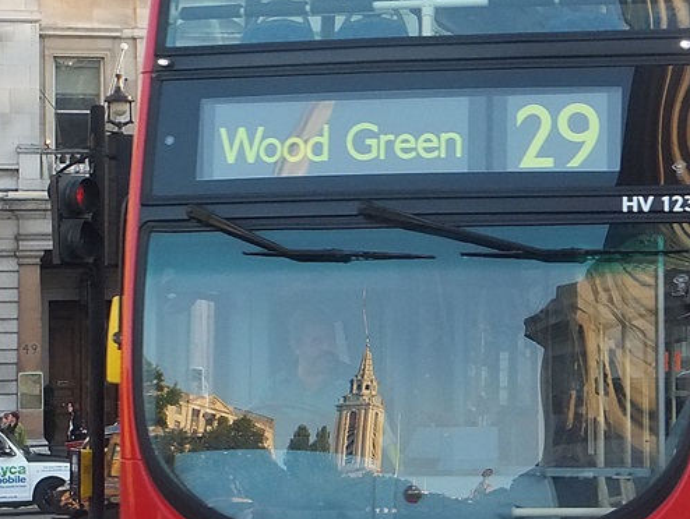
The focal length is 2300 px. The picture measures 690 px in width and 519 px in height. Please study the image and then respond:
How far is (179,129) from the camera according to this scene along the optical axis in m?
9.14

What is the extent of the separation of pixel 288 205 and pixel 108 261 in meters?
7.15

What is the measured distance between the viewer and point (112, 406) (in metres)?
34.8

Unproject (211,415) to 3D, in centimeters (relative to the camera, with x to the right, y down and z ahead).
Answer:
(-51, 60, 887)

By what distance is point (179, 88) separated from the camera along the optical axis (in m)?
9.16

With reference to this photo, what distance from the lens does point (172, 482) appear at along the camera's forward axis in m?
8.88

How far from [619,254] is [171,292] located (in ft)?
5.79

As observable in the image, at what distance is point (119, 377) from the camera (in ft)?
30.5

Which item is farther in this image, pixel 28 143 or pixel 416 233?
pixel 28 143

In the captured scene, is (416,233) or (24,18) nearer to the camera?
(416,233)

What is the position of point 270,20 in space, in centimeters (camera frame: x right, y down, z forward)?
(-30, -96, 917)

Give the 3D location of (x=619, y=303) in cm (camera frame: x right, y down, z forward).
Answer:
(104, 17, 863)

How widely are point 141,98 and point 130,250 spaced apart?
65 cm

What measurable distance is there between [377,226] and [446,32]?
817mm

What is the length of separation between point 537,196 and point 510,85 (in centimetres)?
45

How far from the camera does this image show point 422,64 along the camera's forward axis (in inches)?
351

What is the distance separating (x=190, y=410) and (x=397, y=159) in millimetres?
1258

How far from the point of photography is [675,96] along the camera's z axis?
28.7ft

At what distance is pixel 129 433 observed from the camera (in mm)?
9035

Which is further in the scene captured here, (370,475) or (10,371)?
(10,371)

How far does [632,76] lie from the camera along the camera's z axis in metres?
8.77
